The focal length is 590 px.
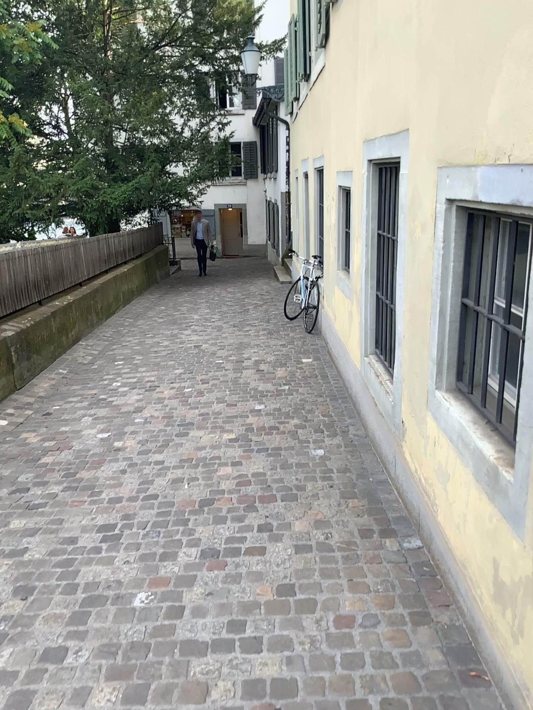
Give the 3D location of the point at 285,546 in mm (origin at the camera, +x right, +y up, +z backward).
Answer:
(95, -918, -2713)

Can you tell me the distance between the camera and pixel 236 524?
116 inches

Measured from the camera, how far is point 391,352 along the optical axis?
364 cm

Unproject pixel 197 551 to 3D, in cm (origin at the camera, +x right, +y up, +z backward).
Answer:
(-31, -95, -272)

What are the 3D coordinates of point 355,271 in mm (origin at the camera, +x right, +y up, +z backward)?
(671, 563, -4395)

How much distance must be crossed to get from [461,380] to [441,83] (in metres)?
1.15

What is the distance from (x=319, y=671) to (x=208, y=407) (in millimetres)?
2928

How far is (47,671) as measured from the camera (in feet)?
6.65

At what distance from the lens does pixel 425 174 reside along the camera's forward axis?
2.49 metres

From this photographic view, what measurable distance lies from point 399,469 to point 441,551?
78cm

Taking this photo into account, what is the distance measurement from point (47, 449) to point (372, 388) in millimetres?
2305

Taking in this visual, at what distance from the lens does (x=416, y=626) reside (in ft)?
7.01

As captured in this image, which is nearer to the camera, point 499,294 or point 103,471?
point 499,294

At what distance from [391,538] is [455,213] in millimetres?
1483

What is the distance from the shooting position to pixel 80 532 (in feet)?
9.75

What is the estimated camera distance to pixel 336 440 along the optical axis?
4.02 meters

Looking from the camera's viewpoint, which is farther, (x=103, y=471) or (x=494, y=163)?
(x=103, y=471)

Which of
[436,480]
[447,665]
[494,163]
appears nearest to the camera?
[494,163]

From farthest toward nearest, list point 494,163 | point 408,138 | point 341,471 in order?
1. point 341,471
2. point 408,138
3. point 494,163

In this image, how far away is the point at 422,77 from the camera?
2447 mm

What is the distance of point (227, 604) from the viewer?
2.33 meters

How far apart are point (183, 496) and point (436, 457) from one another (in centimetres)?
146
